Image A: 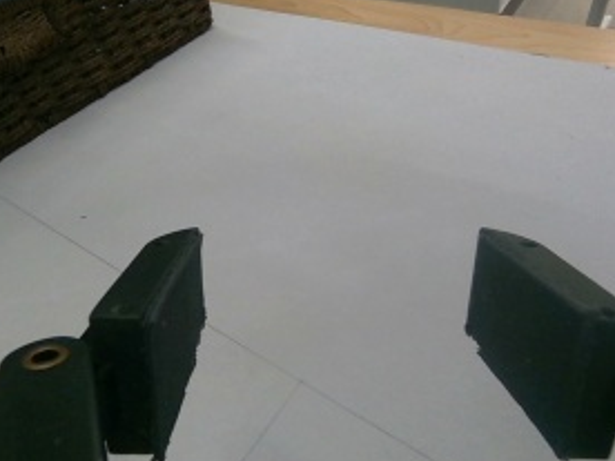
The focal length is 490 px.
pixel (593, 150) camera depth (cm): 28
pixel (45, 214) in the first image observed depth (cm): 30
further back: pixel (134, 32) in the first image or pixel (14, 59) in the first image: pixel (134, 32) in the first image
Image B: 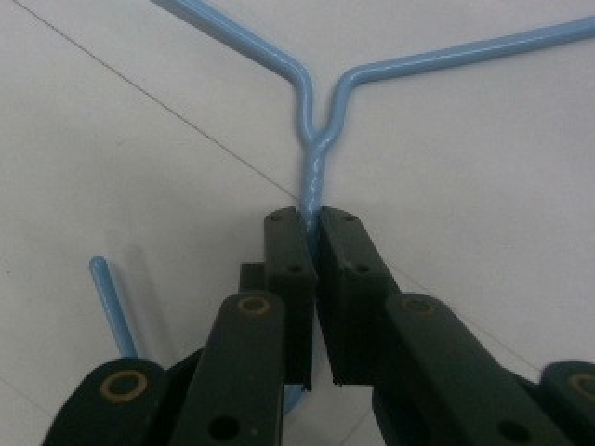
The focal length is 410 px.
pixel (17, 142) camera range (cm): 11
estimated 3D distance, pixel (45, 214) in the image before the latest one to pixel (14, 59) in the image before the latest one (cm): 12
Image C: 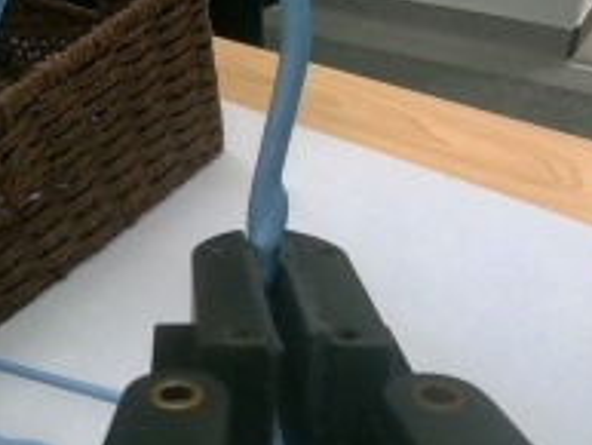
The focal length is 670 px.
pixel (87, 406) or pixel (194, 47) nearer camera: pixel (87, 406)
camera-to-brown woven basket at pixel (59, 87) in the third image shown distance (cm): 29
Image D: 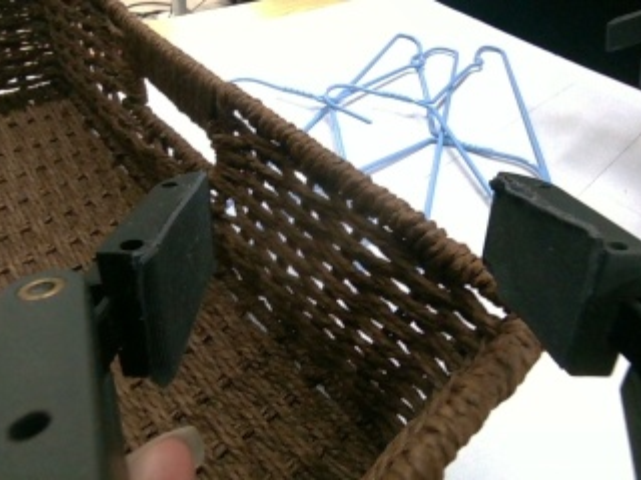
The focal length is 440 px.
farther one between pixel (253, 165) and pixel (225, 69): pixel (225, 69)
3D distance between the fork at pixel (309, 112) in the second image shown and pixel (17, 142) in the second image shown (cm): 8
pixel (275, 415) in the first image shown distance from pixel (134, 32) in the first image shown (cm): 34
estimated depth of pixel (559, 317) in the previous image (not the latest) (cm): 32
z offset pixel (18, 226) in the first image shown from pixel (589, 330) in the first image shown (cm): 22
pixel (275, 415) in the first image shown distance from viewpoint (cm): 19
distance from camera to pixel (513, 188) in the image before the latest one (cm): 42
